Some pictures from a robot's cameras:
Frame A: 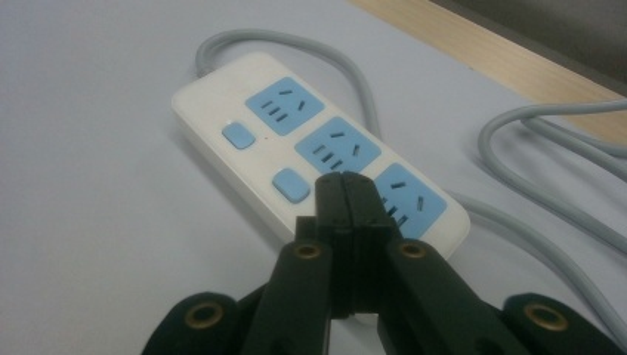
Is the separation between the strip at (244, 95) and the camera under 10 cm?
no
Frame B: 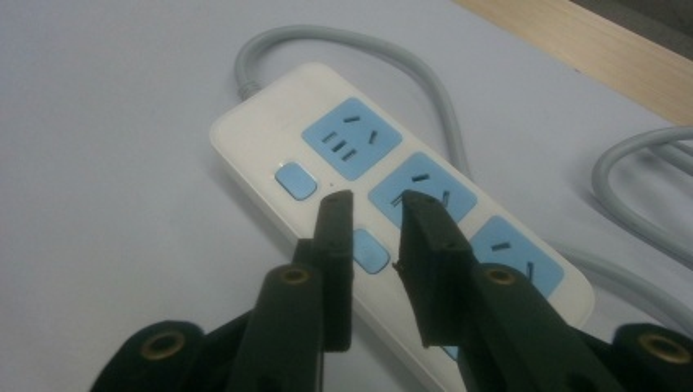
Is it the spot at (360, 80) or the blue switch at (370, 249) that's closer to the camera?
the blue switch at (370, 249)
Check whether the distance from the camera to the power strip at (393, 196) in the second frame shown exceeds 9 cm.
yes
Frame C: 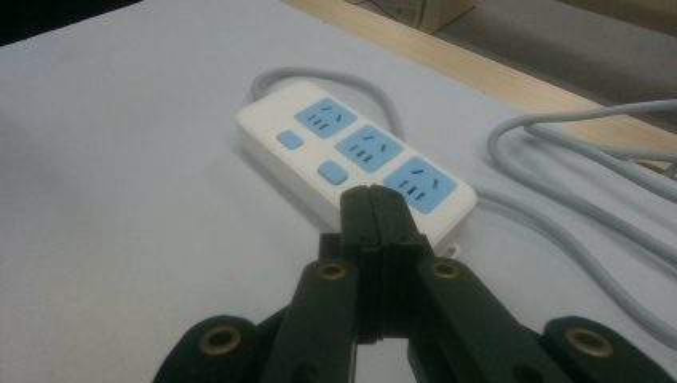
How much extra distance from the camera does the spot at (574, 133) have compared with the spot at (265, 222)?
6.5 cm
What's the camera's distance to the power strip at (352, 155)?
22.5 cm
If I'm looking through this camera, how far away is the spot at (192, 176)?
25.1 cm
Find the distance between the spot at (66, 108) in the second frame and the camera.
20.1 cm
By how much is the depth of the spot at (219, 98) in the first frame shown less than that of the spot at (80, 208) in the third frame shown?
4.6 cm
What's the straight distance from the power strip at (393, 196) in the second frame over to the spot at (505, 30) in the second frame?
18.7 cm
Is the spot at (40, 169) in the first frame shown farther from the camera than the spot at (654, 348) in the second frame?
yes
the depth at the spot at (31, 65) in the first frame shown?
22.9 cm
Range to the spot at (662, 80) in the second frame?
23.8 cm
